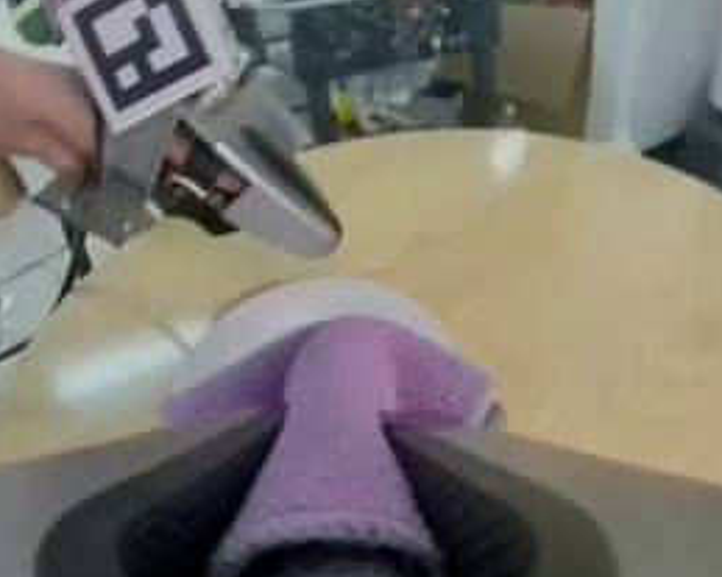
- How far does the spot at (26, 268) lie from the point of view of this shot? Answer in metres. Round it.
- 1.43m or so.
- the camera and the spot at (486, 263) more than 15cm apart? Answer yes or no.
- Yes
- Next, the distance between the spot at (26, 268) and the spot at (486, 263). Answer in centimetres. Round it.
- ~184cm
